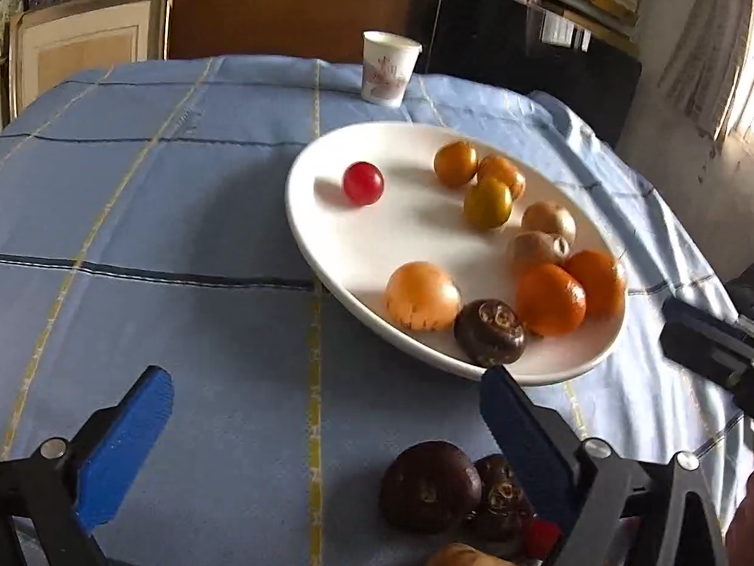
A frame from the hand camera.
Operator: Would the paper cup have a bigger row number than the dark round fruit near (x=488, y=331) in an image array where row 0 is the top?
Robot: no
Operator: Which would a tape measure from the camera show a smaller reading for, the red cherry tomato near (x=363, y=183) or the paper cup?
Robot: the red cherry tomato
Operator: Is it wrong to say that the red cherry tomato near (x=363, y=183) sits left of the dark round fruit near (x=488, y=331) from the camera's point of view?
Robot: no
Operator: Reading the image from its top edge downward, does the paper cup come after the dark round fruit near (x=488, y=331)?
Robot: no
Operator: Would a robot be mistaken if it reported that the dark round fruit near (x=488, y=331) appears right of the red cherry tomato near (x=363, y=183) in the camera image?
Robot: no
Operator: At a constant speed, which of the paper cup or the dark round fruit near (x=488, y=331) would the camera reach sooner if heading straight for it?
Robot: the dark round fruit
